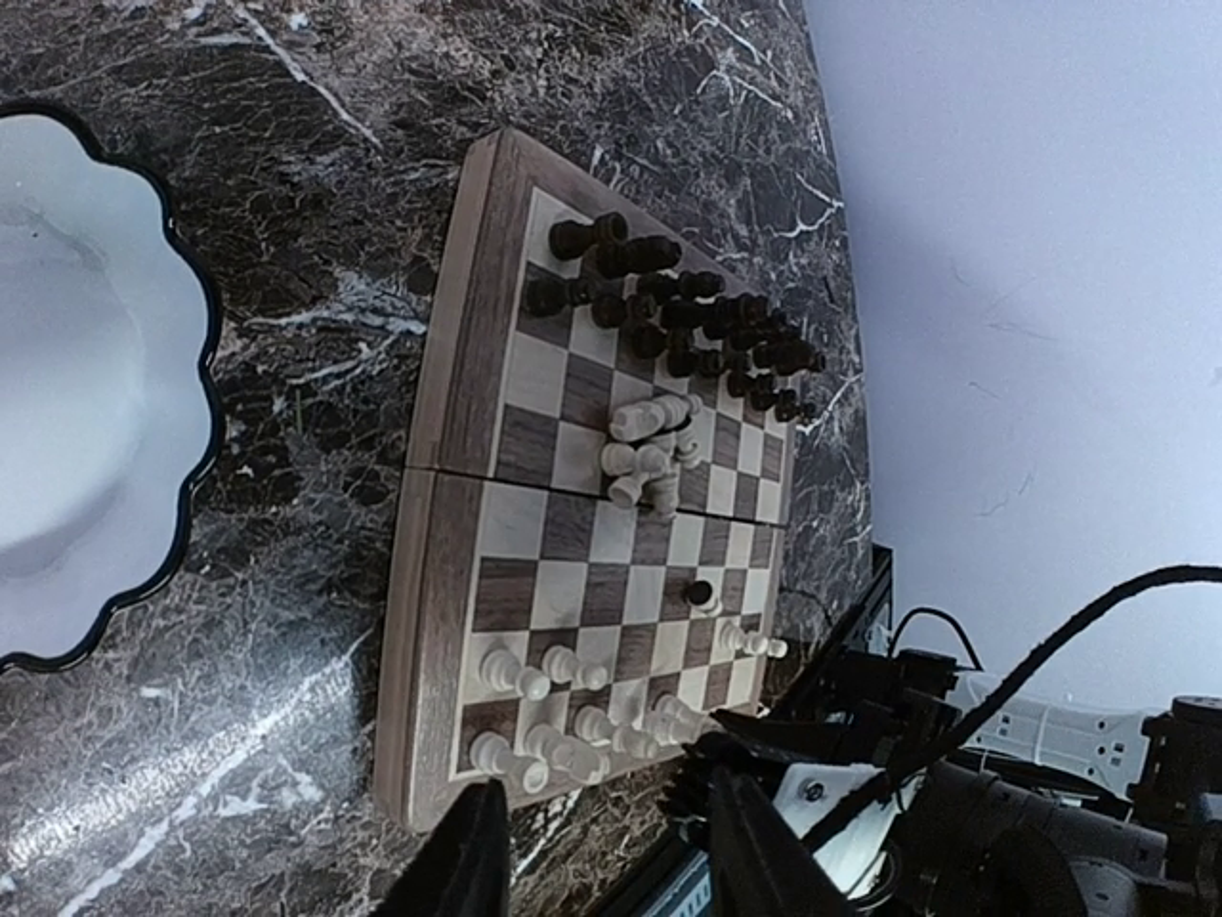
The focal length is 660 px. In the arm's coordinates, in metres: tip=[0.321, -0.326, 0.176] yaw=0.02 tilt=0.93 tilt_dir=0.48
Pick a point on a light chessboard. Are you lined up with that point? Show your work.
Light chessboard: pixel (516, 554)
Where the gripper would land if lowered straight down: (241, 612)
Gap right in the image ~ 0.105 m
Gap up in the image ~ 0.010 m
Image right, in the arm's axes = (cos(yaw), sin(yaw)) = (cos(0.02), sin(0.02)) = (1.000, 0.020)
Image up, in the arm's axes = (-sin(yaw), cos(yaw)) = (-0.020, 1.000)
Move = gap right * image right + gap up * image up = 0.105 * (1.000, 0.020) + 0.010 * (-0.020, 1.000) = (0.105, 0.012) m
Target = tip + move = (0.321, -0.326) + (0.105, 0.012) = (0.426, -0.314) m
Distance to move = sqrt(0.105**2 + 0.012**2) = 0.106 m
Lined up (within 0.02 m)? 0.106 >= 0.02, so no
